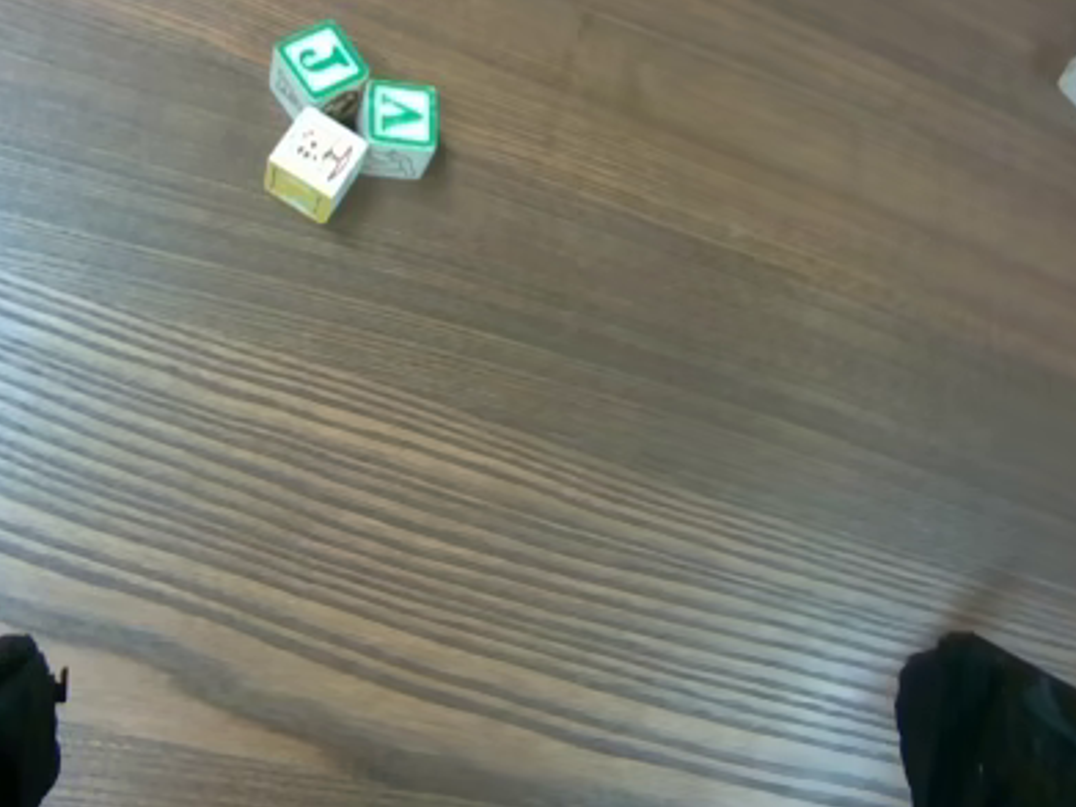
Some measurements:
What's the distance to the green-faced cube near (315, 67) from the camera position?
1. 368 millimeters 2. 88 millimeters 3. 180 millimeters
1.
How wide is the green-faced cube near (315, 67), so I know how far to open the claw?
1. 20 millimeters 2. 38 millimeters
2.
